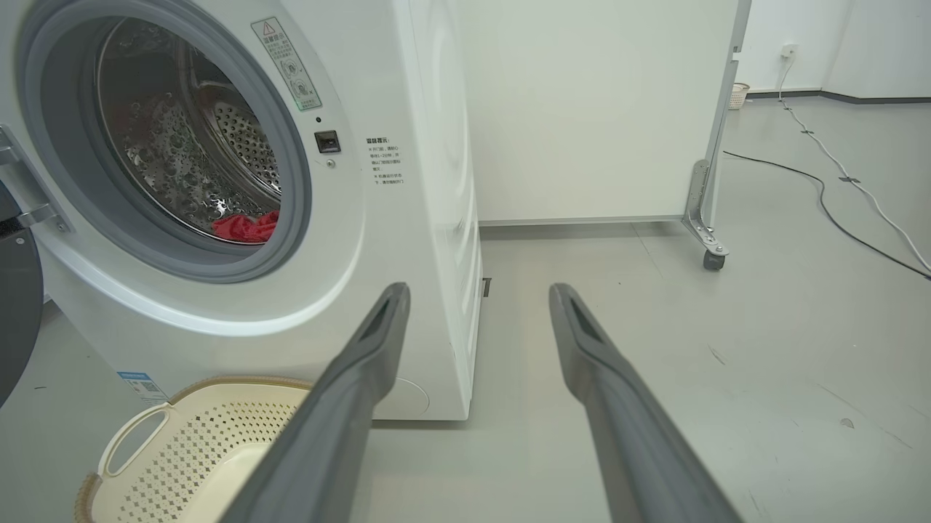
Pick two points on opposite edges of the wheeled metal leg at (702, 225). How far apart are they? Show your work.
True span ≈ 24.7 cm
Opposite edges: (692, 174), (712, 270)
Apparent span = √((712 − 692)² + (270 − 174)²) = 98 px
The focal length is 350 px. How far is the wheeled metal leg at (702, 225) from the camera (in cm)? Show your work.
Depth = focal length × true span / apparent span = 350 × 24.7 / 98 = 88.2 cm
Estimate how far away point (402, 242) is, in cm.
37.0
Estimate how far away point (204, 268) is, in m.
0.430
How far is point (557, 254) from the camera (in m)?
0.971
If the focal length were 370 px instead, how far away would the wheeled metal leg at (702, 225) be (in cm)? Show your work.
Depth = focal length × true span / apparent span = 370 × 24.7 / 98 = 93.3 cm
